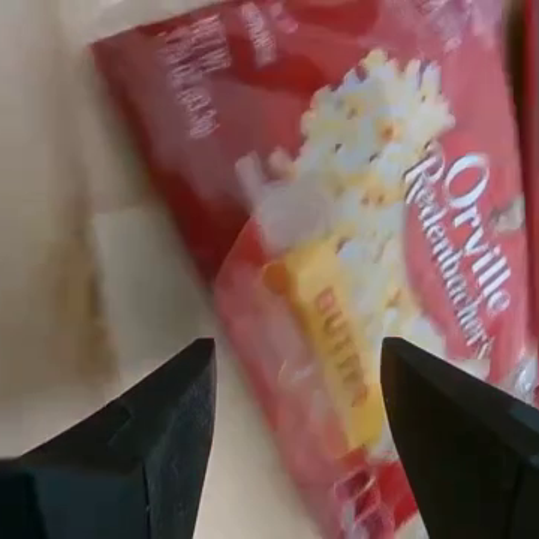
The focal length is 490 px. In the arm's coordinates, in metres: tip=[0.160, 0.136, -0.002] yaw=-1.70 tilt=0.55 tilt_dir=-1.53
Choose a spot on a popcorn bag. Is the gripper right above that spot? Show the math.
Popcorn bag: at (316, 111)
Going straight down, the gripper lands at: (298, 350)
Offset right in the image ≈ 0.004 m
Offset up in the image ≈ 0.053 m
Image right, in the arm's axes = (cos(yaw), sin(yaw)) = (cos(-1.70), sin(-1.70)) = (-0.129, -0.992)
Image up, in the arm's axes = (-sin(yaw), cos(yaw)) = (0.992, -0.129)
Move = offset right · image right + offset up · image up = 0.004 · (-0.129, -0.992) + 0.053 · (0.992, -0.129) = (0.052, -0.011) m
Goal = tip + move = (0.160, 0.136) + (0.052, -0.011) = (0.212, 0.125) m
Length of the move = √(0.052² + (-0.011)²) = 0.053 m
Lined up (within 0.02 m)? 0.053 ≥ 0.02, so no
